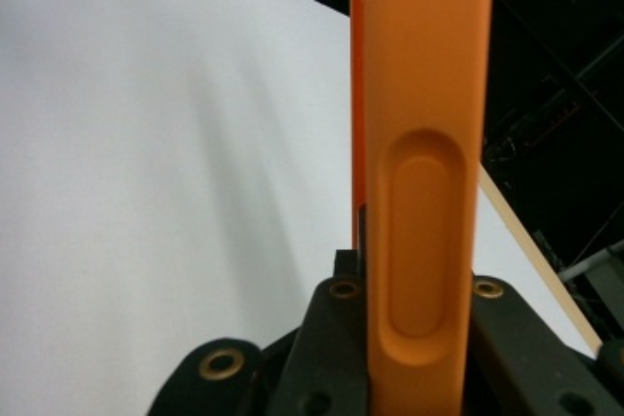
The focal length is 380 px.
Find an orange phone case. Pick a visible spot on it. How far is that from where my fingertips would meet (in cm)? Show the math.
Where the fingertips would meet: pixel (393, 229), depth ~ 11.2 cm
Orange phone case: pixel (427, 42), depth ~ 4.0 cm
Ahead = object depth - fingertip depth = 4.0 - 11.2 = -7.2 cm
Right of the fingertips ~ -0.2 cm
Down from the fingertips ~ -2.4 cm
Total distance = sqrt(ahead**2 + right**2 + down**2) = sqrt((-7.2)**2 + (-0.2)**2 + (-2.4)**2) = 7.6 cm
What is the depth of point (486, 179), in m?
0.570
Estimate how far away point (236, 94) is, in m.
0.316
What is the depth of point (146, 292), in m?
0.184
